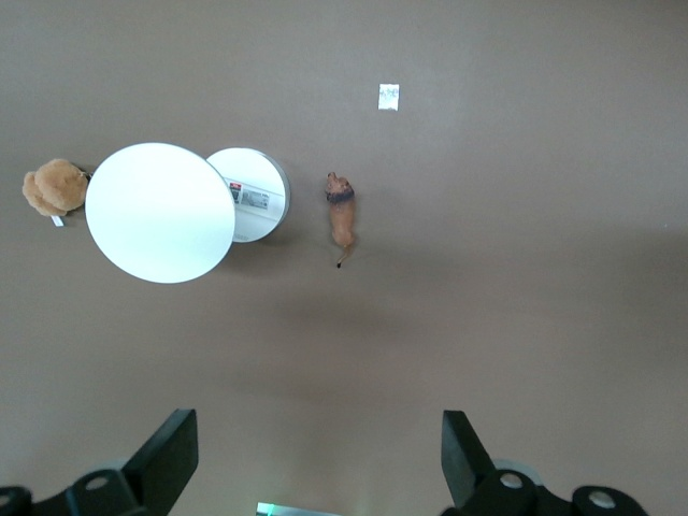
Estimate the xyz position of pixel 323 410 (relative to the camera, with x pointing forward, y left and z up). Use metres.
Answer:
(0.626, 0.037, -0.222)

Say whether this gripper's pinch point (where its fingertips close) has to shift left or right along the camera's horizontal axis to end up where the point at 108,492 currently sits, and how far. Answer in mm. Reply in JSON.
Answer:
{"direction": "left", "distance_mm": 47}

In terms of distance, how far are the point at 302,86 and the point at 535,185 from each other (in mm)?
323

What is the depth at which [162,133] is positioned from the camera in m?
0.535

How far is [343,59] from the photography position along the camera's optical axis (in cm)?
50.7

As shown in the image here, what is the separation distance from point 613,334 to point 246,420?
0.550 metres

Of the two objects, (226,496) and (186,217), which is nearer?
(186,217)

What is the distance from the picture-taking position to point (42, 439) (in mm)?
656

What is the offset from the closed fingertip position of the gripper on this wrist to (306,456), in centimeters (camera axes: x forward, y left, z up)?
(48.3, 5.3, -24.0)

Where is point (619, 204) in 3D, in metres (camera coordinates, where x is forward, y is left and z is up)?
(0.540, -0.356, 0.076)

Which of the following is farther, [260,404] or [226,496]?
[226,496]

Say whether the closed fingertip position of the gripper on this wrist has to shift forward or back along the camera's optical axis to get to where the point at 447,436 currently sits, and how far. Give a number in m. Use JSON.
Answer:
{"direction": "back", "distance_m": 0.023}

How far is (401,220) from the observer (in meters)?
0.554

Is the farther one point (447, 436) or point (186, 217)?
point (186, 217)

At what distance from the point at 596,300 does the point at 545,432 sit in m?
0.216

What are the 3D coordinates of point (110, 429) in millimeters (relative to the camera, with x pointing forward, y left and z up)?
(647, 372, -262)

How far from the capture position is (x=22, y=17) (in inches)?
19.94

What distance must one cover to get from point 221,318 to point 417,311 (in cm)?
27.8

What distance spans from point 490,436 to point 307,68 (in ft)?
1.910

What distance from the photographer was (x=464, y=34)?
0.496 m

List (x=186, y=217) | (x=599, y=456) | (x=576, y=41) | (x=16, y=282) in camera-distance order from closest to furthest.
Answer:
(x=186, y=217) → (x=576, y=41) → (x=16, y=282) → (x=599, y=456)

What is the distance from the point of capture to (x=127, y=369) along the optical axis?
0.620 metres

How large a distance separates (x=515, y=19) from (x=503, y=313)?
37.1 centimetres

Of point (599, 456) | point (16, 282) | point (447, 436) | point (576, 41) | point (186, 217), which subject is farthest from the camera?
point (599, 456)

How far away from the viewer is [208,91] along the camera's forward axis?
0.521 metres

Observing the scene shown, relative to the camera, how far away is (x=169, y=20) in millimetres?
502

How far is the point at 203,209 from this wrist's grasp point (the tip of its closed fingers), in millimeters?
232
